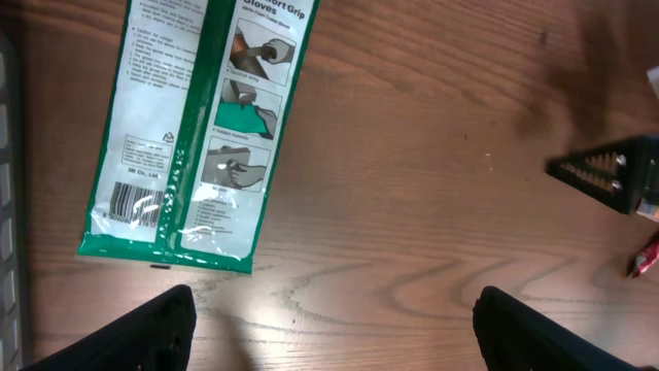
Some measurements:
[request] Before approaching the green glove package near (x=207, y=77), how far must I move horizontally and vertically to be lined up? Use cm.
[reply] Left by 9.8 cm; up by 3.3 cm.
[request] gap between jaw tips and the barcode? Use cm.
[reply] 23.2 cm.
[request] What is the forward (approach-axis) distance from the jaw tips to the green glove package? Use cm.
[reply] 20.3 cm.
